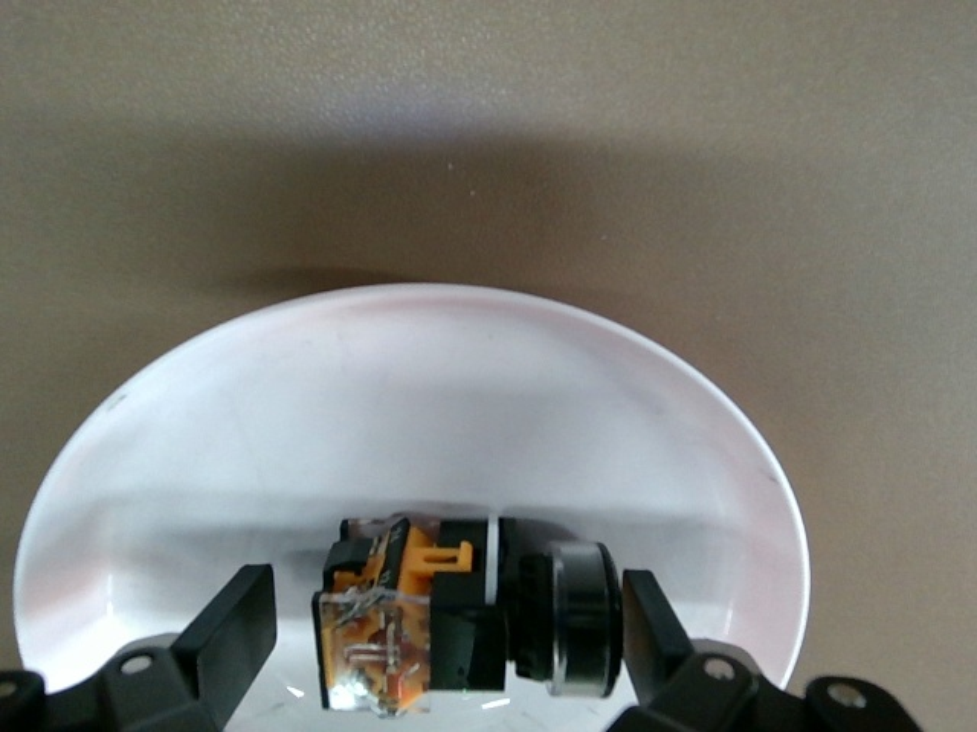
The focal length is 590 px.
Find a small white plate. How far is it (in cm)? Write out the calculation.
Position in the image: (449, 400)
Opposite edges: (21, 540), (779, 465)
Size in pixels = √((779 - 21)² + (540 - 465)²) = 762 px
Physical size ≈ 16.1 cm
Depth = focal length × physical size / size in pixels = 590 × 16.1 / 762 = 12.5 cm
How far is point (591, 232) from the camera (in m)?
0.13
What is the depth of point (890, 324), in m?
0.14
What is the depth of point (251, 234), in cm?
12.3
